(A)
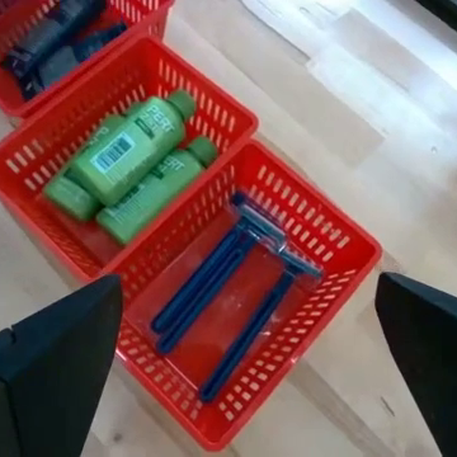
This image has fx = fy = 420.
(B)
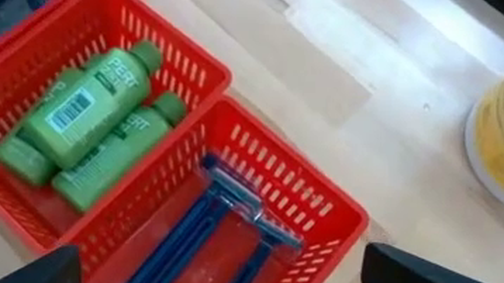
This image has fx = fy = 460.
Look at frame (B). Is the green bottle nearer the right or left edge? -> left
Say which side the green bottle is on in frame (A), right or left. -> left
